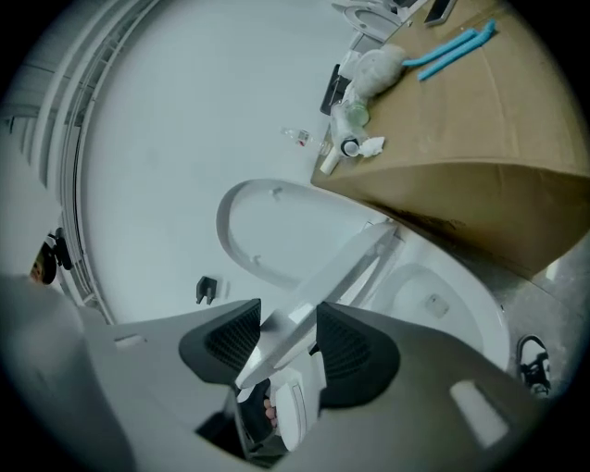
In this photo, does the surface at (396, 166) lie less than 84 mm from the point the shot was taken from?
no
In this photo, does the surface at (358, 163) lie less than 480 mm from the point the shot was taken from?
yes
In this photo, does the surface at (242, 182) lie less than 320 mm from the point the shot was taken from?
no
